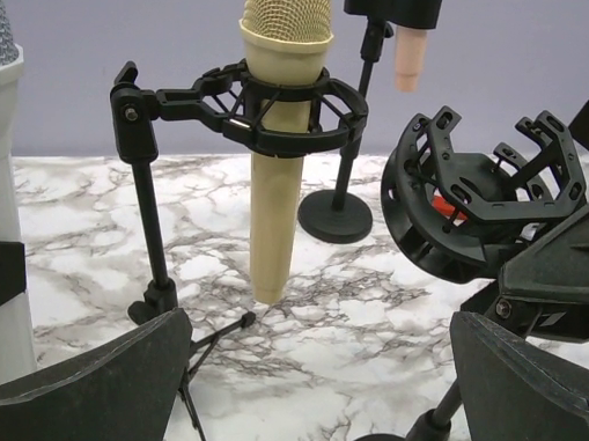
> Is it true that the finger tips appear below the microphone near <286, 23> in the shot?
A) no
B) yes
B
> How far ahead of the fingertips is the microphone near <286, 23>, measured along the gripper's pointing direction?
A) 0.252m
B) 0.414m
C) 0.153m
C
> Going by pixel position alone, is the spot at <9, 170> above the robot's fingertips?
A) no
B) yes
B
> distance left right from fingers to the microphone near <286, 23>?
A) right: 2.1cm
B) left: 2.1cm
B
